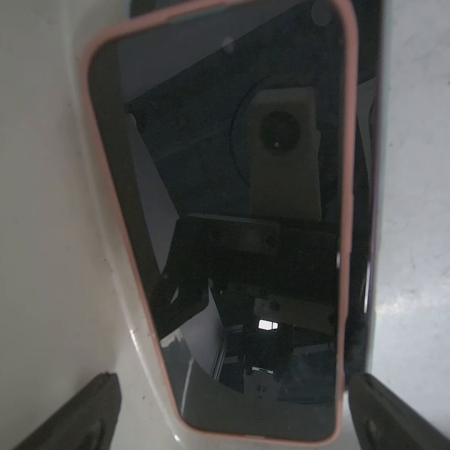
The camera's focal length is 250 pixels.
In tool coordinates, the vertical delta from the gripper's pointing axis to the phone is 3.6 in up.
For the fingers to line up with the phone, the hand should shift 0.4 in left.
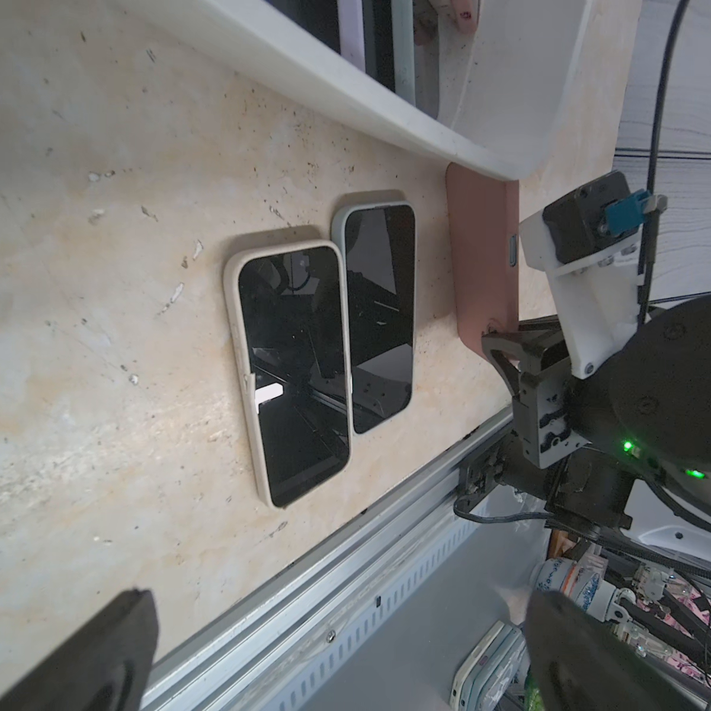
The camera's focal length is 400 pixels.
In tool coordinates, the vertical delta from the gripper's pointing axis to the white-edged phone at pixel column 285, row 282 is 1.3 in up.
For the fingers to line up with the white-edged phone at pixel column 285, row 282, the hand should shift 0.9 in left.
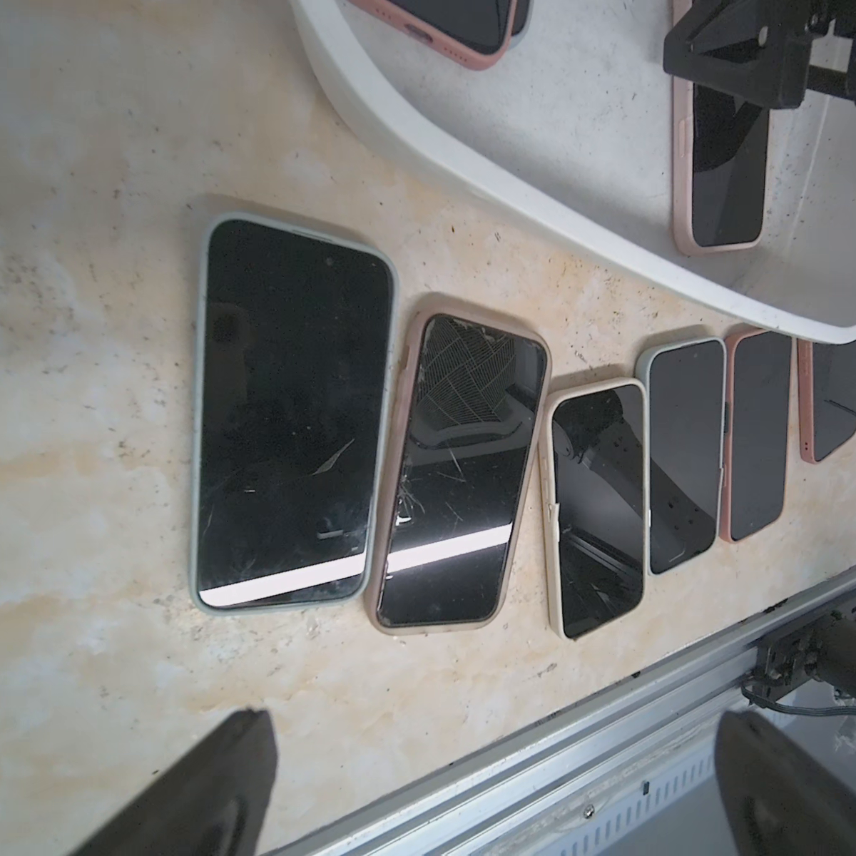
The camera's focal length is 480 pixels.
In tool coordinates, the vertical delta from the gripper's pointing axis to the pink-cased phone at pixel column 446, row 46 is 5.4 in up.
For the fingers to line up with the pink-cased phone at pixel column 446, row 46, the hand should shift 0.5 in left.
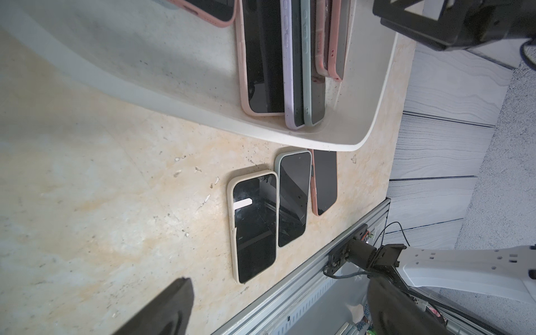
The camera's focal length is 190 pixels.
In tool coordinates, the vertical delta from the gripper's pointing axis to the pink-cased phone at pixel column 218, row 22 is 5.0 in up.
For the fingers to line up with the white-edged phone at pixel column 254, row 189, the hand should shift 1.0 in left.
